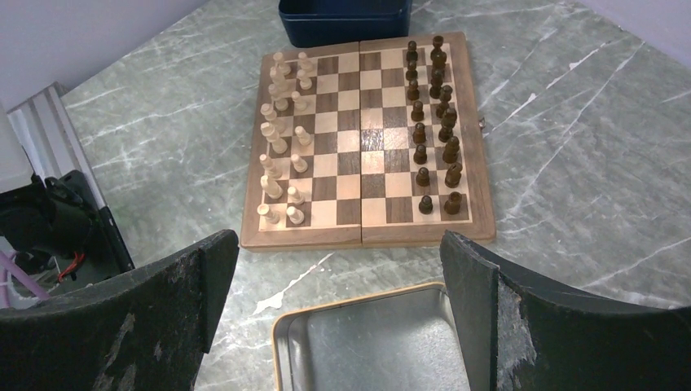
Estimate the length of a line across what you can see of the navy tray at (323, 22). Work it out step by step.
True span ≈ 17.6 cm
Opposite edges: (283, 24), (409, 24)
Span in pixels = 409 - 283 = 126 px
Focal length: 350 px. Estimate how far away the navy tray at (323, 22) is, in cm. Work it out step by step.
Depth = focal length * true span / span in pixels = 350 * 17.6 / 126 = 48.9 cm
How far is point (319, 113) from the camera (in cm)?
46.1
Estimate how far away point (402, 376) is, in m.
0.355
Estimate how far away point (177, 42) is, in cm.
59.1
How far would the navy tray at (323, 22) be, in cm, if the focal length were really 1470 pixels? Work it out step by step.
Depth = focal length * true span / span in pixels = 1470 * 17.6 / 126 = 205.3 cm
